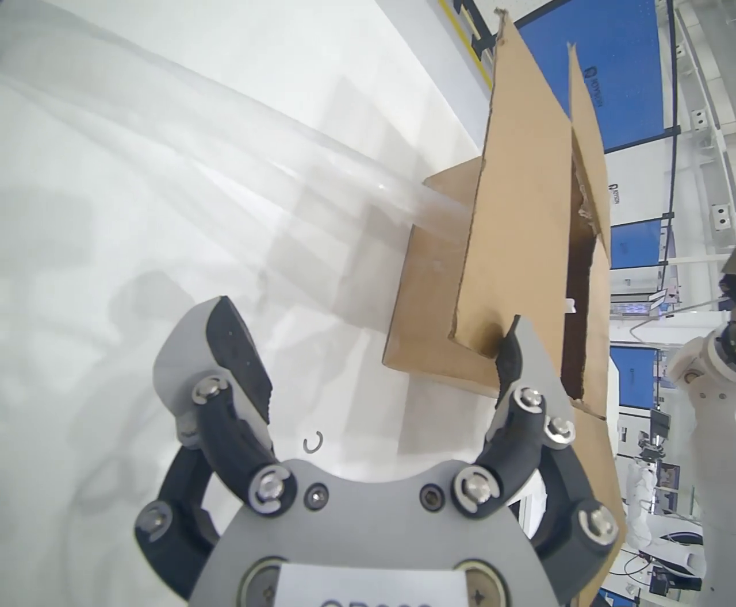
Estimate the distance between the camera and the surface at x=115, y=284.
14.6 cm
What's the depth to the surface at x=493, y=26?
175.0 cm
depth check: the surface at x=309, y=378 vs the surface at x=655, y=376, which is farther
the surface at x=655, y=376
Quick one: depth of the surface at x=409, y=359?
26.2 cm
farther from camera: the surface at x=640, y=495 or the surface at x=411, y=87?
the surface at x=640, y=495
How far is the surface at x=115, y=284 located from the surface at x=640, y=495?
221.4 cm
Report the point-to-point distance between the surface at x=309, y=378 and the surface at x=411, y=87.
36.2 cm
